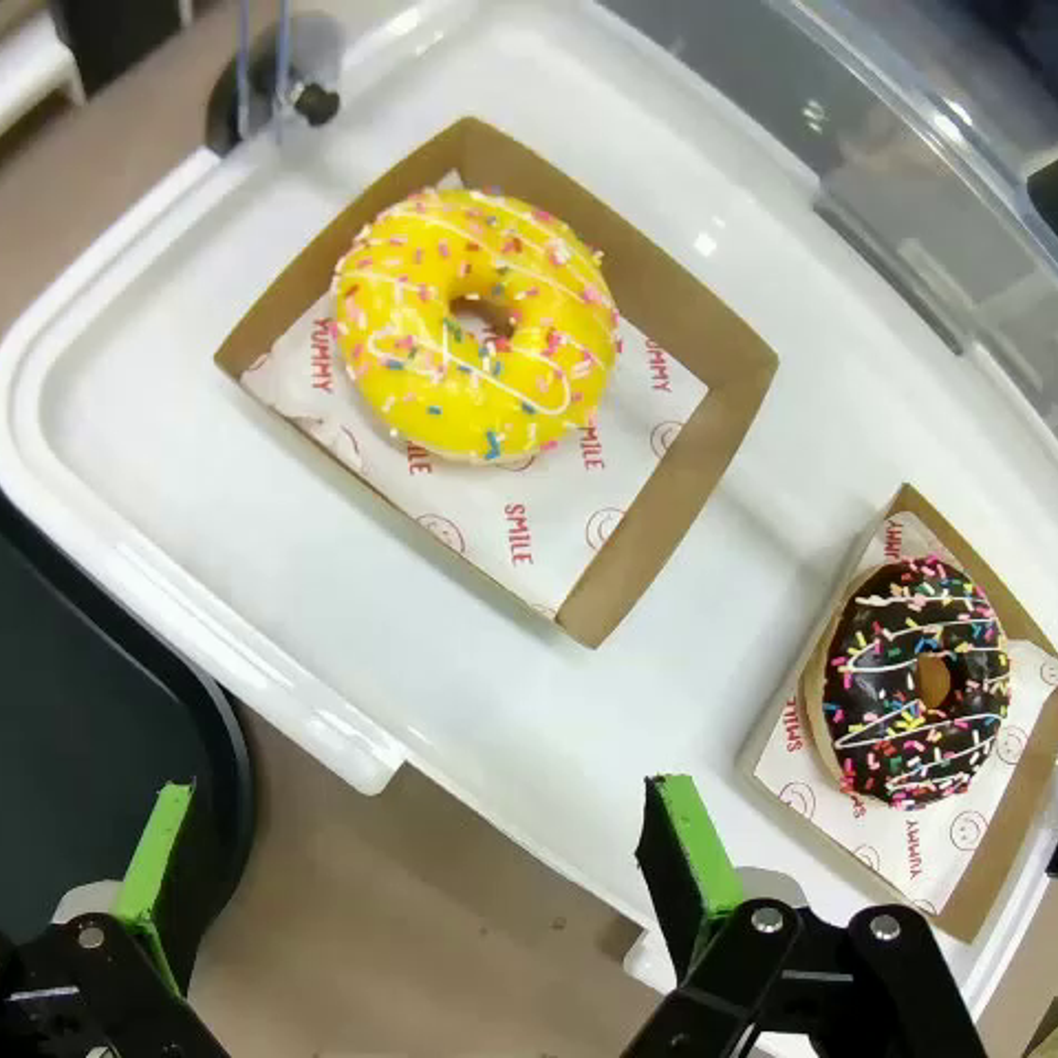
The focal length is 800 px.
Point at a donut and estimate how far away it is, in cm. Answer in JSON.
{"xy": [474, 397], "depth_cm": 23.0}
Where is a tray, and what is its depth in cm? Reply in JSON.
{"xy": [378, 660], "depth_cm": 24.3}
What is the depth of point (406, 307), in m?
0.23
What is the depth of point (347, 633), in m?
0.24
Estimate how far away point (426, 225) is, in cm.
23.4
